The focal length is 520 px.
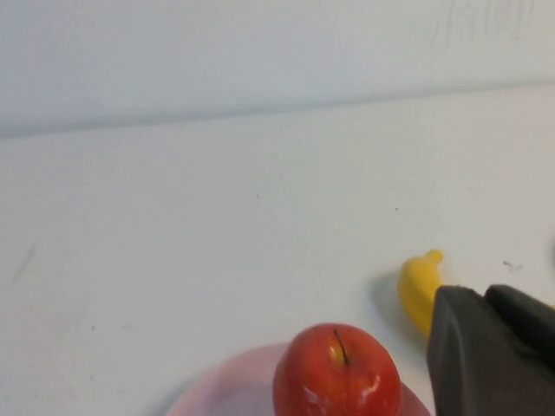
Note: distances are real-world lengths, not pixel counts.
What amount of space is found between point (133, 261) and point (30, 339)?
0.109m

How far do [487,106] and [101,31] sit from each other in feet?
1.708

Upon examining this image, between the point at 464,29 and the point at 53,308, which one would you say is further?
the point at 464,29

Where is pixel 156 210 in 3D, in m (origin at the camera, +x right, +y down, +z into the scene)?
(-0.125, -0.005, 0.555)

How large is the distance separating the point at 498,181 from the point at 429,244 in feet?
0.470

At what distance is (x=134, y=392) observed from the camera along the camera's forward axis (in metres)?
0.385

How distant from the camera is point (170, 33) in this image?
64.4 centimetres

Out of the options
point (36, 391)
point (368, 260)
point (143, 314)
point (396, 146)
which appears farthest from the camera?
point (396, 146)

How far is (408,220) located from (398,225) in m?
0.014

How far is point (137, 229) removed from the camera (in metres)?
0.530

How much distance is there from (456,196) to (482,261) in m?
0.103

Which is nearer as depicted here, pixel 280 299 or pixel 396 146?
pixel 280 299

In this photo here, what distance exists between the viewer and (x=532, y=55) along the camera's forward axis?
790mm

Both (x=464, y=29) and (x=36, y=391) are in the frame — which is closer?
(x=36, y=391)

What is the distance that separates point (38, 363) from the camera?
40.4 centimetres

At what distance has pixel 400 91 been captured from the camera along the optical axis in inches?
30.60

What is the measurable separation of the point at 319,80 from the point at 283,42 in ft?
0.264

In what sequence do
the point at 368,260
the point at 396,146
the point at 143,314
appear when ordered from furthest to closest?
the point at 396,146
the point at 368,260
the point at 143,314

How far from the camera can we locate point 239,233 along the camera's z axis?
526 millimetres

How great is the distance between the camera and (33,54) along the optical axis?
0.624 metres

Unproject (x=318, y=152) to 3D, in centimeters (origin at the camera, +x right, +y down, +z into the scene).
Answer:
(5.5, -7.9, 65.2)

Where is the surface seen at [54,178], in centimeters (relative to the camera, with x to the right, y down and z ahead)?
(-25.1, -4.1, 60.3)

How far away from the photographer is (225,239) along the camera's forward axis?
51.9cm
